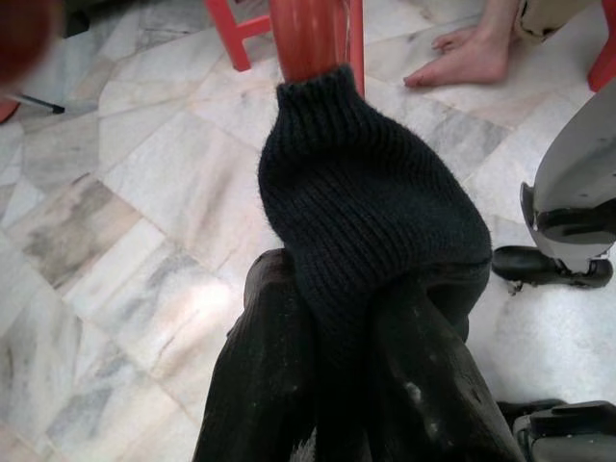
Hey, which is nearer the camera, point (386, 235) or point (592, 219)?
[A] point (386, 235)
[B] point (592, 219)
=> [A] point (386, 235)
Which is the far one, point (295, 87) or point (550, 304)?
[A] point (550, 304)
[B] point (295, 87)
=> [A] point (550, 304)
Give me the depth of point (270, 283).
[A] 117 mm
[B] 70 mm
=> [B] 70 mm
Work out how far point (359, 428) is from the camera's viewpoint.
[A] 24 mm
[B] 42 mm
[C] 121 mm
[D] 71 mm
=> [D] 71 mm
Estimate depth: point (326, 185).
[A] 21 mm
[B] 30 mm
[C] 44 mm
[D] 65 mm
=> [D] 65 mm
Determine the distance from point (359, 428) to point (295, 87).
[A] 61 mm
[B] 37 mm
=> [A] 61 mm
